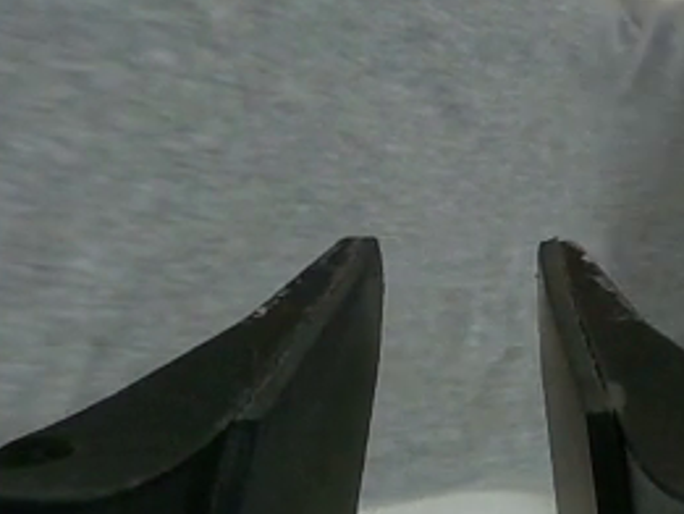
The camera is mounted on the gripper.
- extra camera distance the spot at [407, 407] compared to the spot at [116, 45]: 43 millimeters
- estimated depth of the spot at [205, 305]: 271 millimeters
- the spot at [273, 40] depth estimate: 286 millimeters
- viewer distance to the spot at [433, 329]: 304 millimeters
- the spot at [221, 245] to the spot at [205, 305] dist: 16 millimeters
